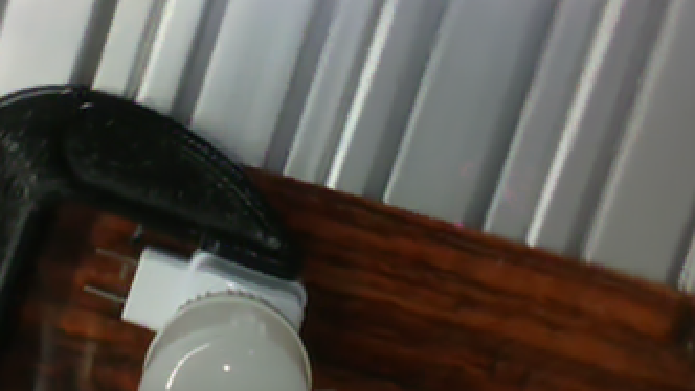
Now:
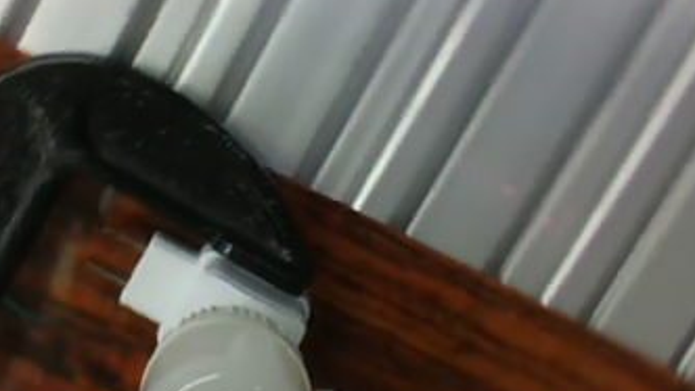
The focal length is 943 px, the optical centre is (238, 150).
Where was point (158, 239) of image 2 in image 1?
[149, 252]
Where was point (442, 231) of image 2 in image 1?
[415, 197]
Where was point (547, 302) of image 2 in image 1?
[533, 243]
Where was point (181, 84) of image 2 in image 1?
[142, 97]
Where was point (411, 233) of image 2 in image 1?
[387, 200]
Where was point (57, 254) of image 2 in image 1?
[55, 284]
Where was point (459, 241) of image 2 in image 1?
[434, 203]
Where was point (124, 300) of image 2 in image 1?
[125, 316]
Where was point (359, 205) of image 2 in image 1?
[332, 184]
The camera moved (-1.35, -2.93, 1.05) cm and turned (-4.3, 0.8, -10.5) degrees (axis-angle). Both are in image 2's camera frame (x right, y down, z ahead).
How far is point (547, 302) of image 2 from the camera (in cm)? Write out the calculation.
In image 1: (533, 243)
Lens distortion: small
Without the rotation = (533, 243) rotated by (4.3, -0.8, 10.5) degrees = (502, 222)
Shift in y = 222 − 302 = -80 px
Pixels from centre = 222 − 150 = 72 px
Depth = (focal length × move down − pixels from centre × move ahead) ÷ shift = (943 × (-2.93) − 72 × 1.05) ÷ (-80) = (-2762.99 − 75.6) ÷ (-80) = -2838.59 ÷ (-80) = 35.5 cm
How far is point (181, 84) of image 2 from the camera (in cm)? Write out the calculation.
In image 1: (142, 97)
Lens distortion: small
Without the rotation = (142, 97) rotated by (4.3, -0.8, 10.5) degrees = (146, 8)
Shift in y = 8 − 84 = -76 px
Pixels from centre = 8 − 150 = -142 px
Depth = (focal length × move down − pixels from centre × move ahead) ÷ shift = (943 × (-2.93) − (-142) × 1.05) ÷ (-76) = (-2762.99 − (-149.1)) ÷ (-76) = -2613.89 ÷ (-76) = 34.4 cm
